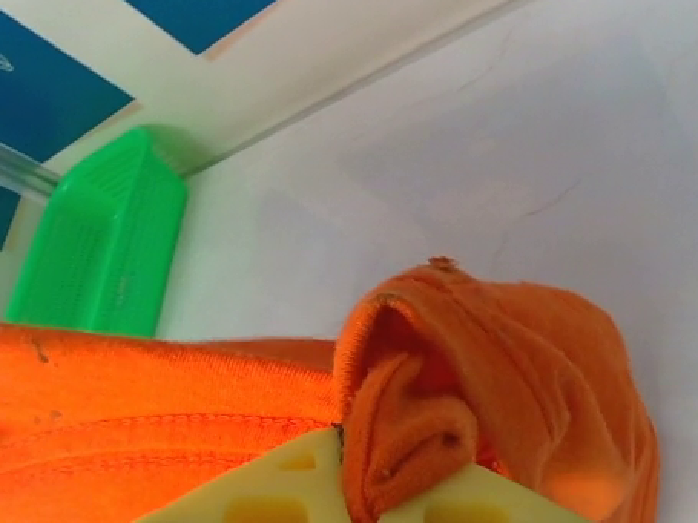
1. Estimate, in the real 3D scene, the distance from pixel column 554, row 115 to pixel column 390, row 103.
19.9 centimetres
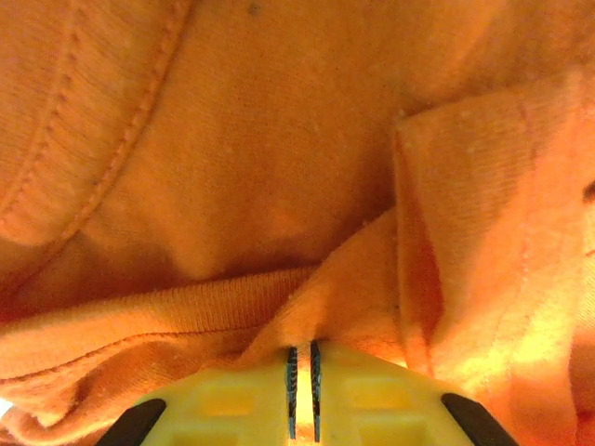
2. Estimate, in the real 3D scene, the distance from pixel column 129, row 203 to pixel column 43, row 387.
4.2 centimetres
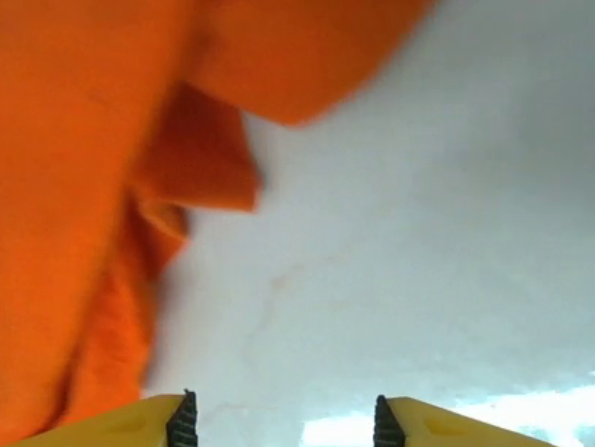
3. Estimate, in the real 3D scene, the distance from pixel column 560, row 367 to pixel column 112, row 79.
12.6 centimetres
